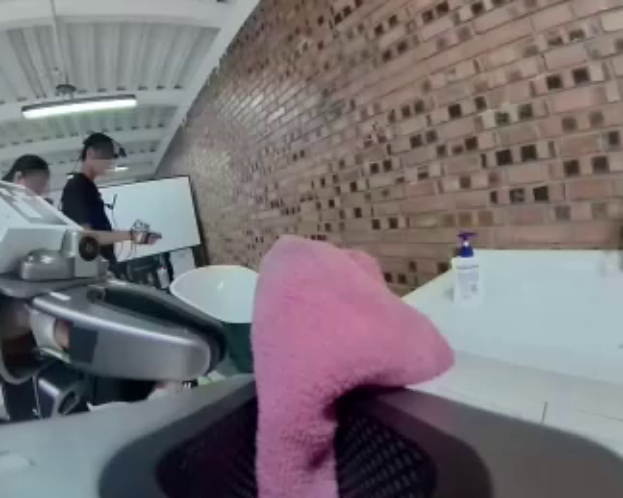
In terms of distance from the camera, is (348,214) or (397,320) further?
(348,214)

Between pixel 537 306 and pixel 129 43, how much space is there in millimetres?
3609

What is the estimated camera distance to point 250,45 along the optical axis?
1764 millimetres

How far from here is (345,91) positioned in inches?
48.47

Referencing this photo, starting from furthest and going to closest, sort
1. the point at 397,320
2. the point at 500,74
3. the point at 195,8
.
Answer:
the point at 195,8
the point at 500,74
the point at 397,320

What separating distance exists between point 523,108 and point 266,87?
60.43 inches

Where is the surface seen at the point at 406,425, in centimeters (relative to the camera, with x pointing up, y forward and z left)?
(-4.8, 7.1, -2.6)

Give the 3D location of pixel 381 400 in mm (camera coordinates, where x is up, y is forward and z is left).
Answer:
(-48, 85, -22)

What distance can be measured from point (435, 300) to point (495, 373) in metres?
0.23

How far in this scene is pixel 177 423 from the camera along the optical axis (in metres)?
0.07

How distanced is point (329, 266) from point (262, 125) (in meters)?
1.98

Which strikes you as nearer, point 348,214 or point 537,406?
point 537,406

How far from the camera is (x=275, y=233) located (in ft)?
6.66

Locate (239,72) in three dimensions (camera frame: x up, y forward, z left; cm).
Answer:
(135.8, 196.9, 54.7)

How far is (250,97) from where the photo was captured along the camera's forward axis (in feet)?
6.27

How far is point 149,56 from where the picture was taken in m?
2.55

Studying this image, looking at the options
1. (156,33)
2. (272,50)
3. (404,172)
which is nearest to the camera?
(404,172)

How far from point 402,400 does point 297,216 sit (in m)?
1.71

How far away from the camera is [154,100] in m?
3.40

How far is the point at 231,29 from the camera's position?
191.7cm

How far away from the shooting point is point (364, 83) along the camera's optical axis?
113.2 cm

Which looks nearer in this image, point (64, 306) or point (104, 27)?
point (64, 306)
